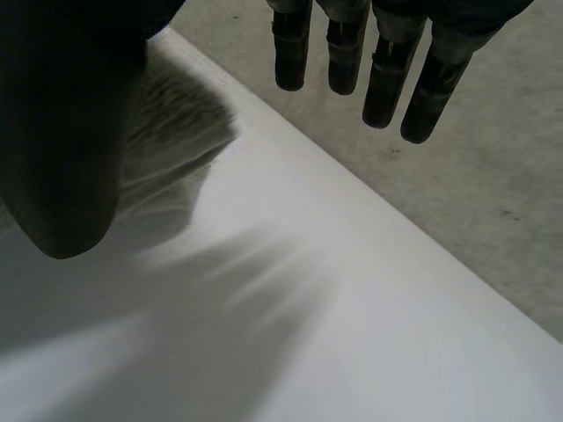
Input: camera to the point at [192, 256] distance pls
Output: 25.4 centimetres
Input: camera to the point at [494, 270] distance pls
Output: 57.0 centimetres
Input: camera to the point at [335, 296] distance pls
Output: 30.9 centimetres
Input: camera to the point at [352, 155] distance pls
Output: 64.5 centimetres
